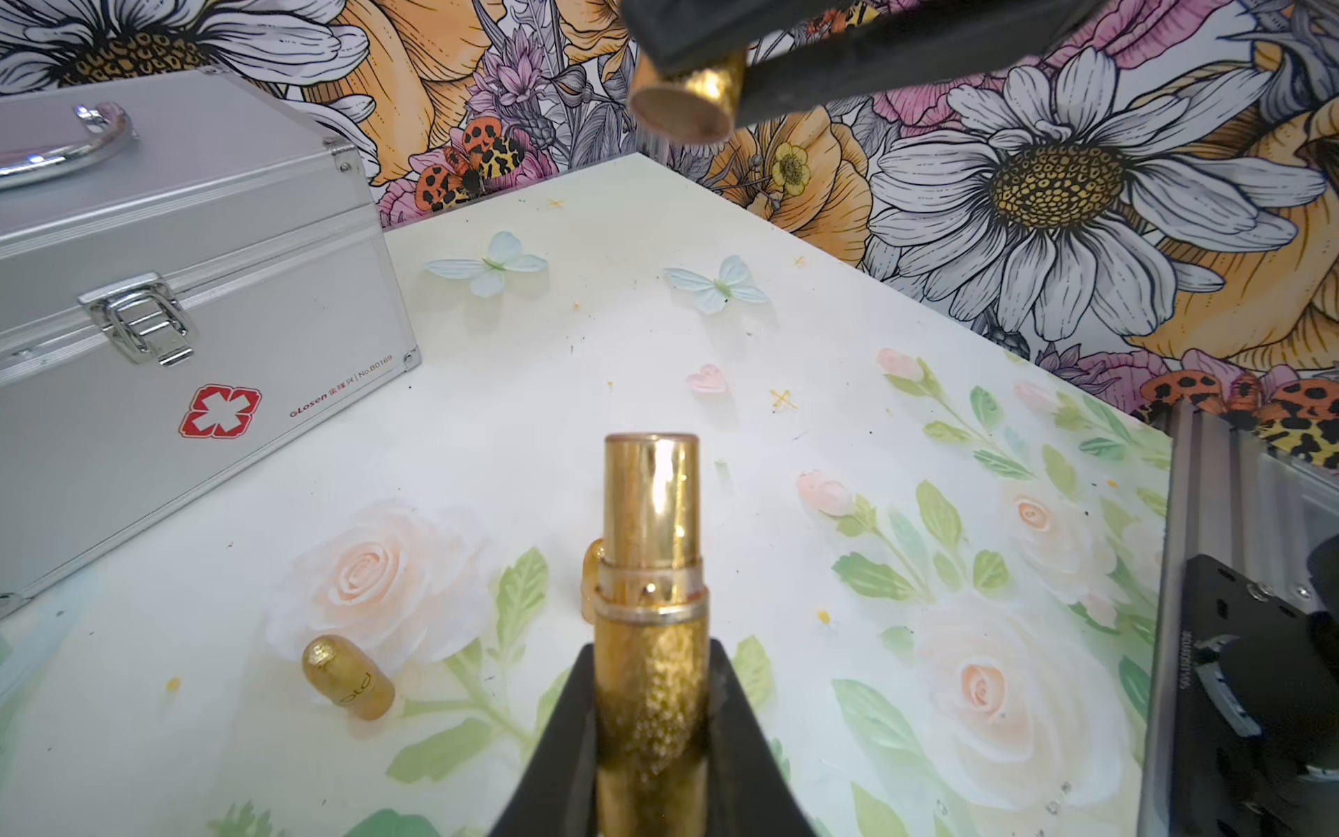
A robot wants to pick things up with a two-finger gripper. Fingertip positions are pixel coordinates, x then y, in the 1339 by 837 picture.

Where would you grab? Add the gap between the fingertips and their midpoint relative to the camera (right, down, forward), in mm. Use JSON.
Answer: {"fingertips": [[305, 726], [387, 633]], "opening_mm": 41, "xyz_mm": [-136, 114, 209]}

